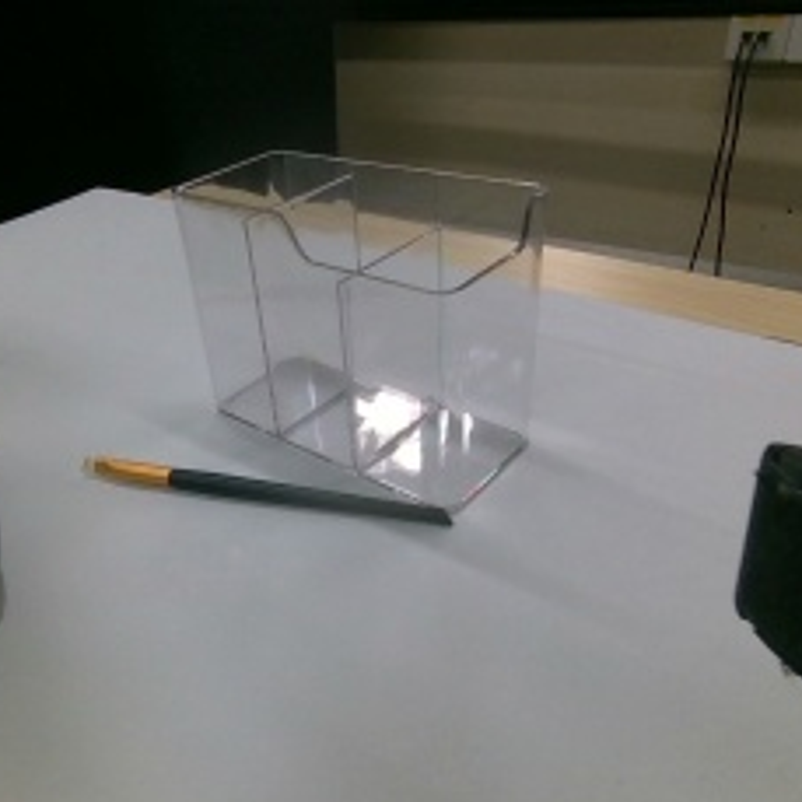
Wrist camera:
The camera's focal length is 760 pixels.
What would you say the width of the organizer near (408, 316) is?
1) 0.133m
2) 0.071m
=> 1) 0.133m
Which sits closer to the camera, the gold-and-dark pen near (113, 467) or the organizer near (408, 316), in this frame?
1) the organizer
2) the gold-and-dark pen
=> 1) the organizer
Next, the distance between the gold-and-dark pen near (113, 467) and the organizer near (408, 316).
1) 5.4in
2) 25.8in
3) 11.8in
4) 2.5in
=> 1) 5.4in
